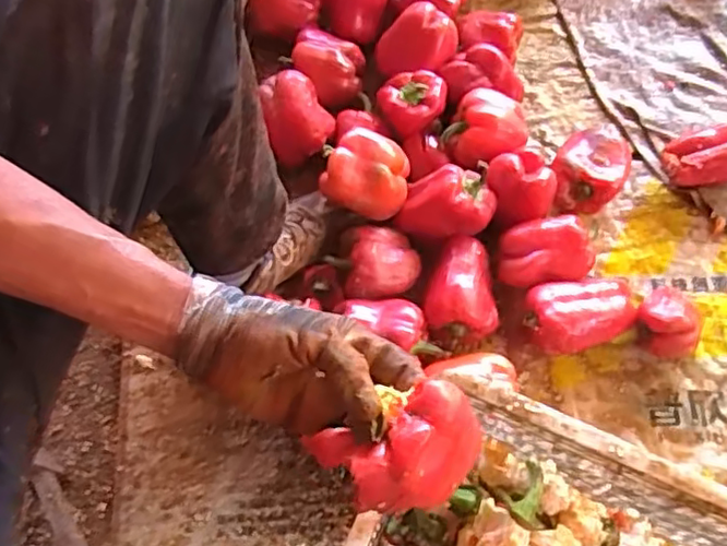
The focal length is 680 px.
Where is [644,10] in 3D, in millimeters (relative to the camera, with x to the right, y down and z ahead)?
(424, -396, 1029)

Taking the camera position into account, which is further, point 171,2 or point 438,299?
point 438,299

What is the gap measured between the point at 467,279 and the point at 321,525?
32.4 cm

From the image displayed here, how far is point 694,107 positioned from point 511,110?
299 millimetres

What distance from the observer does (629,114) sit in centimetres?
95.1

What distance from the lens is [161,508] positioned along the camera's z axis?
78.7 centimetres

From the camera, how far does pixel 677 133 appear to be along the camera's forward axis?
36.79 inches

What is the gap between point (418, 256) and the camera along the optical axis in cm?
84.6

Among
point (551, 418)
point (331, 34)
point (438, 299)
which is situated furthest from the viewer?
point (331, 34)

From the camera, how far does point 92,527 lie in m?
0.778

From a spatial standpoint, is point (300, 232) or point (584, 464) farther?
point (300, 232)

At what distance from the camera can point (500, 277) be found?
835 mm

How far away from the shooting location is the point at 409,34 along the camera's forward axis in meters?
0.918

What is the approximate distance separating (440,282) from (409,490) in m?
0.426

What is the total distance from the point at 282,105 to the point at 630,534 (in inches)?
24.74

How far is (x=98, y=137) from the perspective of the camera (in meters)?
0.448

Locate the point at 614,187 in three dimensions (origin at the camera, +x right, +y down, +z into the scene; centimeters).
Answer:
(31.3, -10.7, 85.1)

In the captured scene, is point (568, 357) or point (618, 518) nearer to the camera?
point (618, 518)

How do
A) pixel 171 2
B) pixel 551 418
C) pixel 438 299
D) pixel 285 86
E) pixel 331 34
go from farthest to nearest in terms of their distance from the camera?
pixel 331 34 → pixel 285 86 → pixel 438 299 → pixel 551 418 → pixel 171 2

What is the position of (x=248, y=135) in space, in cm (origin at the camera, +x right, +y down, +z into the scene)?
(-10.7, -12.8, 63.5)

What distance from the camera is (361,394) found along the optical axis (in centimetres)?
38.5

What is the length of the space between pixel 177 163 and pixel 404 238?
1.214 ft
